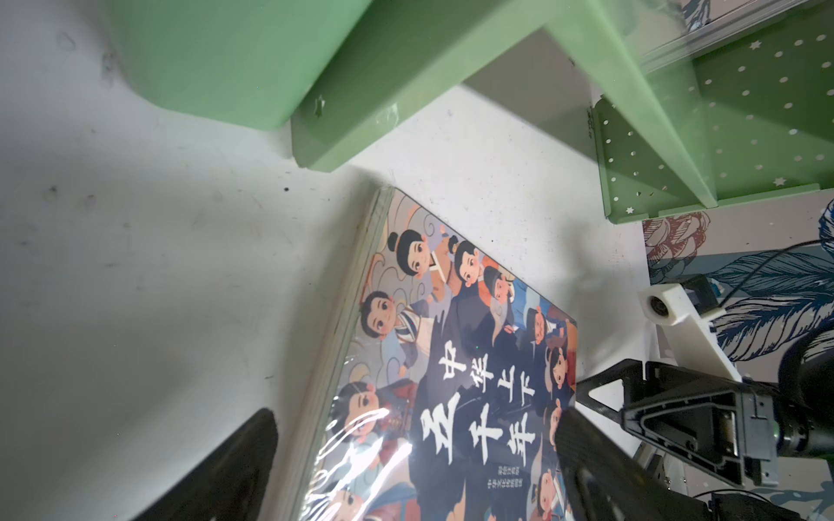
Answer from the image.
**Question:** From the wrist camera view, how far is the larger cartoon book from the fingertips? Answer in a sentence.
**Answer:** From the end effector fingertips to the larger cartoon book it is 68 mm.

